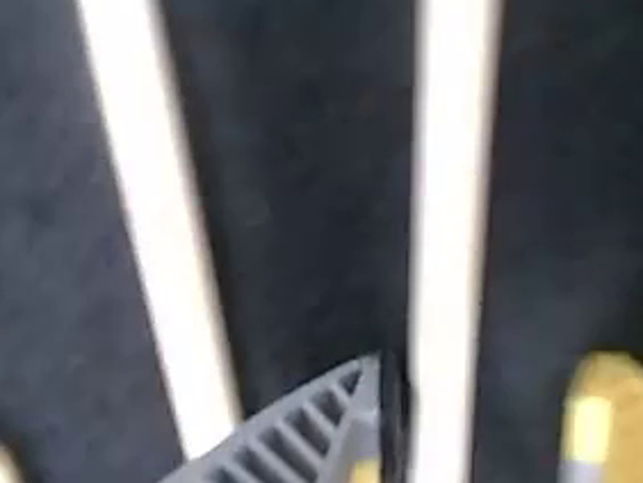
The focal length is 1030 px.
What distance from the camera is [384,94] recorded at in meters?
0.108

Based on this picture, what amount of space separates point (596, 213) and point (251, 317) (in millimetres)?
43

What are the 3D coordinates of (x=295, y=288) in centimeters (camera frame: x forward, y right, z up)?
(12.3, -0.3, -0.5)

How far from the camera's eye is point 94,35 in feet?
0.354

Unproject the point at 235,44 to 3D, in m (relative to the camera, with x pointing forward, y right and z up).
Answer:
(0.107, -0.009, 0.020)

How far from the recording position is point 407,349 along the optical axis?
0.415ft

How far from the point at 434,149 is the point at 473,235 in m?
0.012

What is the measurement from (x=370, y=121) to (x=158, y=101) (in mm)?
22

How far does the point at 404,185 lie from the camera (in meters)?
0.114

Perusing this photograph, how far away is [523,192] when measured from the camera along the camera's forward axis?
111 mm

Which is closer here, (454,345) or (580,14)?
(580,14)

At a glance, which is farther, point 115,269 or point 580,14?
point 115,269

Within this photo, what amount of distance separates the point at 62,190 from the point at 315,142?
29 millimetres

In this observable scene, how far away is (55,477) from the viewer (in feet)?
0.464

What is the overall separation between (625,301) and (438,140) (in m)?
0.030

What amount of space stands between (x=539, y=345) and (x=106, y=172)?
54 millimetres

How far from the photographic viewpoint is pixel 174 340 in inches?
5.03

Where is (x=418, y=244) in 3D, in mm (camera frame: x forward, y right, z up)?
(118, 11, 0)

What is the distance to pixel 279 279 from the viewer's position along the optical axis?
0.122 metres

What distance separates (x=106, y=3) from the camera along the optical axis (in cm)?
10.6
